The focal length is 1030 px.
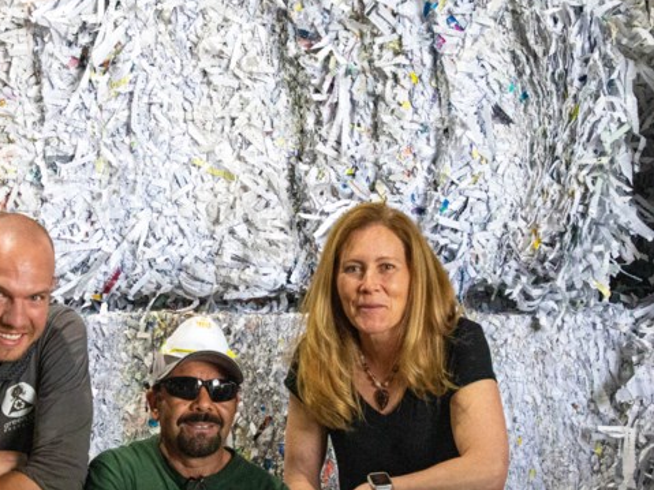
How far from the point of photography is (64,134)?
272 cm

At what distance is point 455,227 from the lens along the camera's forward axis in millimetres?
2699

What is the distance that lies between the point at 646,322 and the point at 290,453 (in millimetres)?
1039

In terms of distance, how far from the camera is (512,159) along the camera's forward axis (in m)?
2.76

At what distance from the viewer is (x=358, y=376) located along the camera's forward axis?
7.36ft

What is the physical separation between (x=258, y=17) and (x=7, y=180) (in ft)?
2.63

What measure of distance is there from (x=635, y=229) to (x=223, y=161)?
1092 millimetres

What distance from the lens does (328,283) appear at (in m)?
2.27

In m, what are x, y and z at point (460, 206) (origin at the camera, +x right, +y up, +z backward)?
(0.34, 0.10, -2.71)

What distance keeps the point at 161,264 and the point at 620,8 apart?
1363 millimetres

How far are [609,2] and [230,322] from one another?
4.16ft

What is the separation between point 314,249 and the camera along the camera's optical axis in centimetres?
276

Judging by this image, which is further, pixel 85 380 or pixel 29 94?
pixel 29 94

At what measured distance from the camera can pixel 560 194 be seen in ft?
9.05

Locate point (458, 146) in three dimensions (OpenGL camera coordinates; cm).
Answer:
(33, 25, -271)

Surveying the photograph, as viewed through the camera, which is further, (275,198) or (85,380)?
(275,198)

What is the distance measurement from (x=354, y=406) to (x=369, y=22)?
1.07m

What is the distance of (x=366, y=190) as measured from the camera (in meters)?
2.75

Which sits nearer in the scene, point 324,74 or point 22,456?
point 22,456

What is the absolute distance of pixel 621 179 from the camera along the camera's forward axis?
284cm

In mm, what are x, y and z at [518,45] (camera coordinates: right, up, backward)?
(486, 512, -2784)
